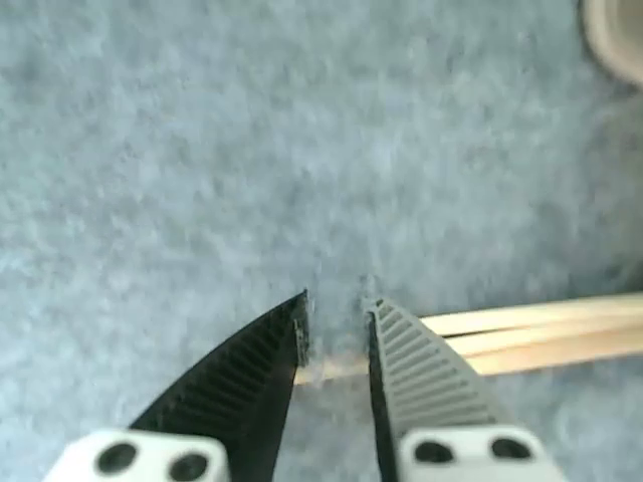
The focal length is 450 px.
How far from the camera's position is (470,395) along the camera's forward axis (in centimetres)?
8.9

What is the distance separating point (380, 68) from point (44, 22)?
7.5 centimetres

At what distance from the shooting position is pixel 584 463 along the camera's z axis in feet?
0.464

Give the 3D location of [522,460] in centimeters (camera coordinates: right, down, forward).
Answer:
(3.2, 3.5, 7.2)

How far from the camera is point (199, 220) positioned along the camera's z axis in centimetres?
11.6

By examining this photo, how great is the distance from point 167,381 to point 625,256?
130 millimetres

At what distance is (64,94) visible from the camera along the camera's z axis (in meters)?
0.106

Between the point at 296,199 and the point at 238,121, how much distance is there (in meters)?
0.023

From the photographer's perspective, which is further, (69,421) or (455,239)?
(69,421)

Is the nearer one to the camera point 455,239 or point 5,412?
point 455,239

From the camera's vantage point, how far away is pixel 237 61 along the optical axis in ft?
0.334

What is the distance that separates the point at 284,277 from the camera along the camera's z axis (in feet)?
0.398

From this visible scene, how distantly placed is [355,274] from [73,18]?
8.8 centimetres

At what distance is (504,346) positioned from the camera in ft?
0.391

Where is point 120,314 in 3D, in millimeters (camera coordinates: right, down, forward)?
(-56, 21, 127)

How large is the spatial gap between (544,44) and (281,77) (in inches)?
2.27

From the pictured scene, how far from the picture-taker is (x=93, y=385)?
0.137 metres

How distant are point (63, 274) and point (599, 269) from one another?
141 millimetres

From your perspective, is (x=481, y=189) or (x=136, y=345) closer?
(x=481, y=189)

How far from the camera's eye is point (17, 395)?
0.458 ft

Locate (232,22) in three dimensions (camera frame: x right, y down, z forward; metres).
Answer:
(-0.019, -0.047, 0.099)
